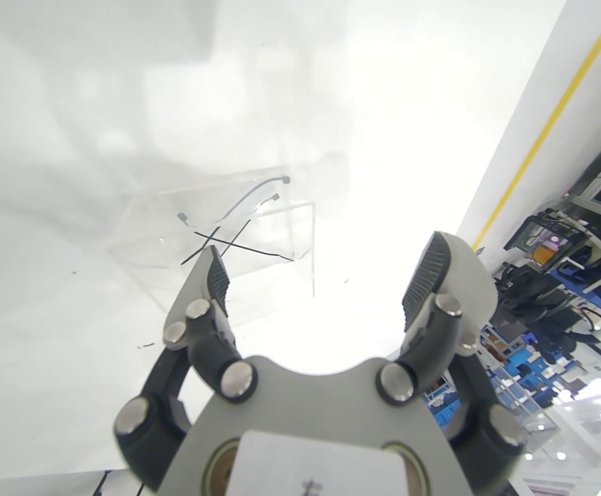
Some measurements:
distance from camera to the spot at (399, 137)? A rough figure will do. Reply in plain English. The z-distance from the camera to the spot at (399, 137) is 17 cm.
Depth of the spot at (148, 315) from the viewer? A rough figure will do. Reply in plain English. The depth of the spot at (148, 315) is 17 cm.
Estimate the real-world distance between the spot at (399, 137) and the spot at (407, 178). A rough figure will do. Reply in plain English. The vector from the spot at (399, 137) to the spot at (407, 178) has a length of 4 cm.
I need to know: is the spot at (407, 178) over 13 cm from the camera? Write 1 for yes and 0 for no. 1
